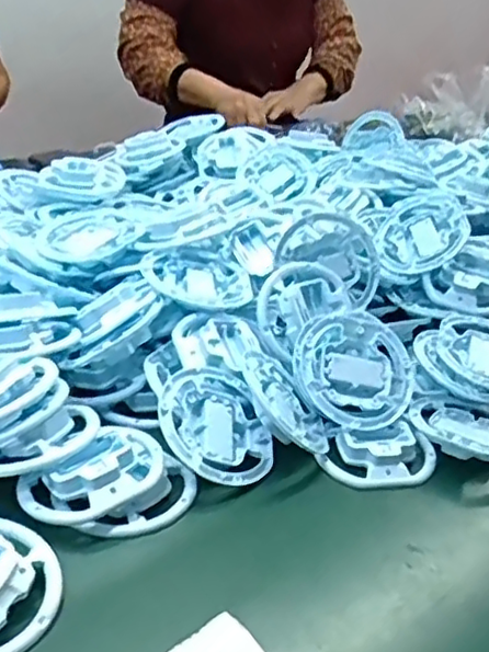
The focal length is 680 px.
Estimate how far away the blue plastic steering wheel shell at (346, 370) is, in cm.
59.5
